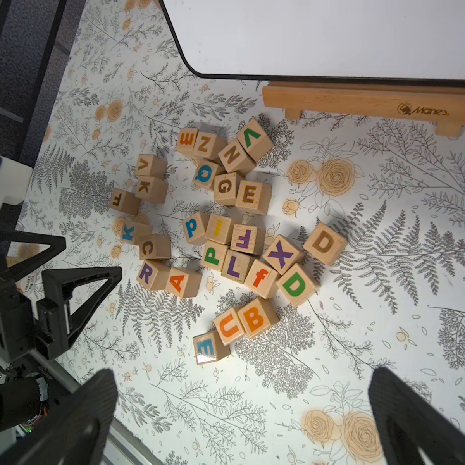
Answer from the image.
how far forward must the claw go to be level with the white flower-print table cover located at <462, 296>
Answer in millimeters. 119
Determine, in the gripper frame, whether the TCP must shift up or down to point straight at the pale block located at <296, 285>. down
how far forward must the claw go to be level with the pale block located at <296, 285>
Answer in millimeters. 148
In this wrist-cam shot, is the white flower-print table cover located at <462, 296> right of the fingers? Yes
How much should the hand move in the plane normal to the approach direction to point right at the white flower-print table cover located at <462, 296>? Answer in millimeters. 192 to the right / 58 down
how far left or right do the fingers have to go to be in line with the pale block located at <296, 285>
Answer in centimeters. 5.5 to the right
